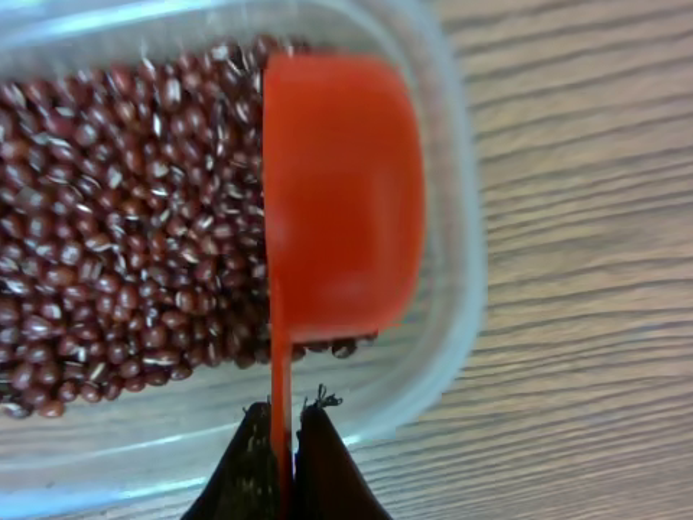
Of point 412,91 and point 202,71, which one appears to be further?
point 412,91

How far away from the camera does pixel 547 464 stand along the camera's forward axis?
219mm

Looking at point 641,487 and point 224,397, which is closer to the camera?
point 224,397

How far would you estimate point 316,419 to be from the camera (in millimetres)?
84

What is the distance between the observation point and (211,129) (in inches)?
5.64

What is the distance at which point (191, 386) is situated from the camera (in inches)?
7.18

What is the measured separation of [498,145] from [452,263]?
1.84 inches

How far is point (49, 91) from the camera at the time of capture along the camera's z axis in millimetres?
133

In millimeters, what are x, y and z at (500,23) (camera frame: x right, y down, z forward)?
(52, -81, 166)

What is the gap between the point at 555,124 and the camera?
0.587ft

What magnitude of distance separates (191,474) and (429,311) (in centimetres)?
12.1

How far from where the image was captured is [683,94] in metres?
0.18

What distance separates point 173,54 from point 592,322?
0.628 ft

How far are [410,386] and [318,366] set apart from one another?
40 mm

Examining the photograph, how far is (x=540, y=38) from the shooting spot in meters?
0.17

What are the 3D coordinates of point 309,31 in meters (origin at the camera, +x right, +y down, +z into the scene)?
(-0.013, -0.077, 0.157)

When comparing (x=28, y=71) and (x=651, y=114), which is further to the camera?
(x=651, y=114)

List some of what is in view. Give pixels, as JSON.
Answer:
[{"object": "beans", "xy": [71, 247]}, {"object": "red scoop", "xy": [338, 202]}, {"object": "clear container", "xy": [455, 312]}]
